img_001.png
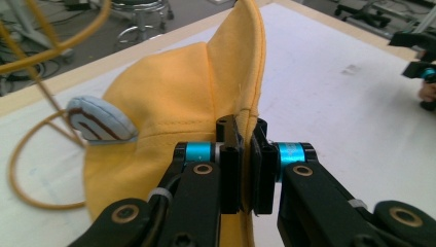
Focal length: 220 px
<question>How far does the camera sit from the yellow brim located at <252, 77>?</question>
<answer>0.110 metres</answer>
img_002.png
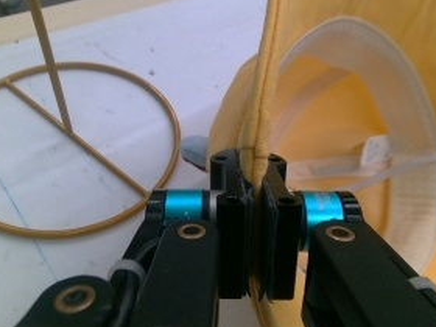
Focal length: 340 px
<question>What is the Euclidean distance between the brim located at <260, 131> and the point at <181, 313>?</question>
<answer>0.065 metres</answer>
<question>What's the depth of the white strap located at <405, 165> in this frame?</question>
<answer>0.221 metres</answer>
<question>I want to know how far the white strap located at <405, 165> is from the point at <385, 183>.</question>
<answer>0.017 metres</answer>
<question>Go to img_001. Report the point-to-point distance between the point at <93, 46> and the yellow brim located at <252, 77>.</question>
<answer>1.705 metres</answer>
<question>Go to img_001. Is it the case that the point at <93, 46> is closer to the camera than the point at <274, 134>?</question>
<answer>Nope</answer>
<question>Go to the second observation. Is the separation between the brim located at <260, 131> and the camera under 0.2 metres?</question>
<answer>Yep</answer>
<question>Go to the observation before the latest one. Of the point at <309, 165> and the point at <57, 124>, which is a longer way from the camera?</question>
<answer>The point at <57, 124></answer>
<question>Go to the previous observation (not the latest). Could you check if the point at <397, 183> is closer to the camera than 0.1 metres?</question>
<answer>Nope</answer>
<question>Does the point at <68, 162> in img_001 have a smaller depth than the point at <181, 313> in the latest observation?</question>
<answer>Nope</answer>
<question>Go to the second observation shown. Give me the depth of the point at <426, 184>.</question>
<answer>0.216 metres</answer>
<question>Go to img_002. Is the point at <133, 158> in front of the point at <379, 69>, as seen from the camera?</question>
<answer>Nope</answer>
